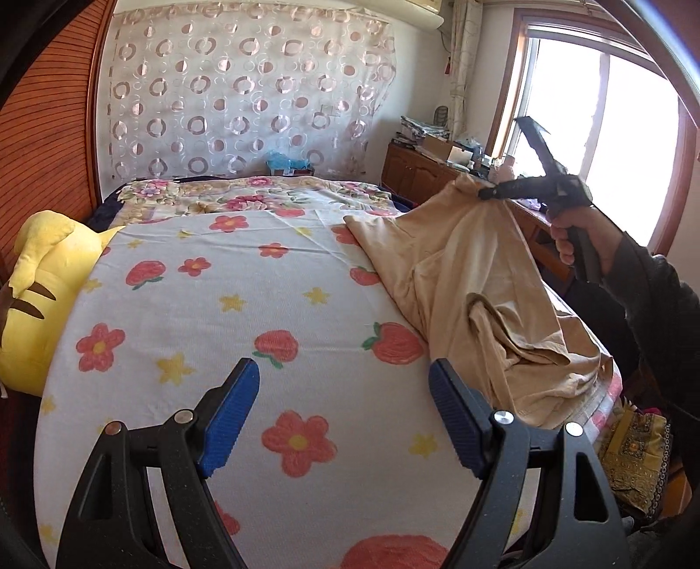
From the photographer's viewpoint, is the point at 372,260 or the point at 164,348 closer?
the point at 164,348

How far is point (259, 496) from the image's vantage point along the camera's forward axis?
108mm

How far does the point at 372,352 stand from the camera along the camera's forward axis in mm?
205

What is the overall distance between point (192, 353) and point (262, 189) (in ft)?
3.720

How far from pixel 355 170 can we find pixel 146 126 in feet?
5.428

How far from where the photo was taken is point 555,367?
0.598 feet

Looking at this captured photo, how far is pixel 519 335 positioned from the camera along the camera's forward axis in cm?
21.3

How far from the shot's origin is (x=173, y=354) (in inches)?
6.33

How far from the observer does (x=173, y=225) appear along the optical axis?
297mm

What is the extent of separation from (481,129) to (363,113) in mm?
901

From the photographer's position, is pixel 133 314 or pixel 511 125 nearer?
pixel 133 314

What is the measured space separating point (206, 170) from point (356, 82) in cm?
126.2

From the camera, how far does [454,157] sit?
1511 mm

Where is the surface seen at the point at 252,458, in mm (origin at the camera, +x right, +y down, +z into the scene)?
(-50, 91, 124)

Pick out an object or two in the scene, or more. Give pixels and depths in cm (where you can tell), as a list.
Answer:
- shirt [463,279]: 22.8 cm
- bed [245,314]: 20.7 cm
- yellow plush toy [39,293]

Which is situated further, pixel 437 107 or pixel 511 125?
pixel 437 107

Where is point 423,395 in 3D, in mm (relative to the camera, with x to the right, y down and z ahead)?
(58, 73, 181)

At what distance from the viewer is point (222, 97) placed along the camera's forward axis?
51.59 inches
